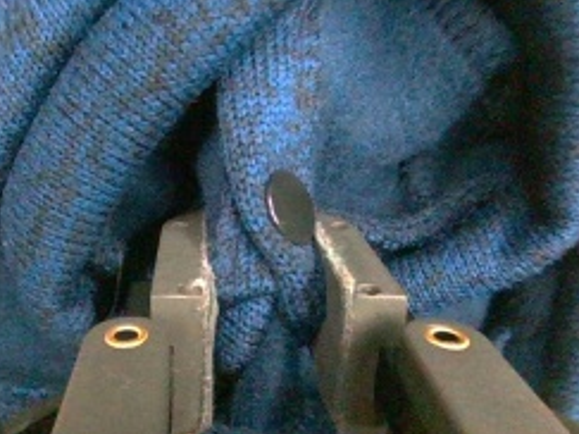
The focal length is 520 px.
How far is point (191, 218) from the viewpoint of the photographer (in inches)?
3.88

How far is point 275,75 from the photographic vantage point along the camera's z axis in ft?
0.282

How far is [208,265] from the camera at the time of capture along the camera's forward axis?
0.284ft

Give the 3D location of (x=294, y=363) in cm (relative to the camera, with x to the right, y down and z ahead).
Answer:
(0.1, 2.6, 9.4)

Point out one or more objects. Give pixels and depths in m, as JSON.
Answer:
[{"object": "knit", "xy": [239, 149], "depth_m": 0.086}]

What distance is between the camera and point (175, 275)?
0.079 meters

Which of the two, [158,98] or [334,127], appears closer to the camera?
[158,98]

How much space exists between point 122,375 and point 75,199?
3.2cm

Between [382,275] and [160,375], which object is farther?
[382,275]

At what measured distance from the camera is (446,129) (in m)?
0.110

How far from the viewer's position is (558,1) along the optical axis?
0.296 feet

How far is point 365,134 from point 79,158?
0.180 feet

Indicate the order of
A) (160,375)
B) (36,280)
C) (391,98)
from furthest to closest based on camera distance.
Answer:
(391,98), (36,280), (160,375)

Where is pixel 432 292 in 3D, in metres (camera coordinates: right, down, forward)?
(0.027, 0.015, 0.105)

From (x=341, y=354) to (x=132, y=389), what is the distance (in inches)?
1.35

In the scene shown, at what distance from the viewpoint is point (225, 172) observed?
91 millimetres

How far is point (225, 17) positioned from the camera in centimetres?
7.6

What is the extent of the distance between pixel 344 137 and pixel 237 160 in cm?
2.6
